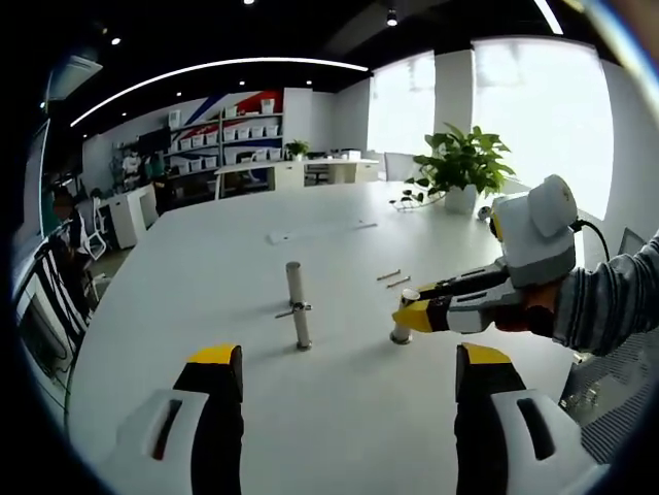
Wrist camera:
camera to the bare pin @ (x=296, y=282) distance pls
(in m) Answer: 0.28 metres.
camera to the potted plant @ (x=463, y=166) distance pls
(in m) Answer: 0.66 metres.
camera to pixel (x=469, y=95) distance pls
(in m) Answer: 1.82 metres.
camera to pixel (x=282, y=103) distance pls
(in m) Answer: 4.23 metres.
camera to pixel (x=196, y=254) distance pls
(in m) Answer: 0.42 metres.
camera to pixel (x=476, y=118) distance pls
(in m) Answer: 1.93 metres.
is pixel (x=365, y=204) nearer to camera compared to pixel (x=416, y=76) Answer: yes
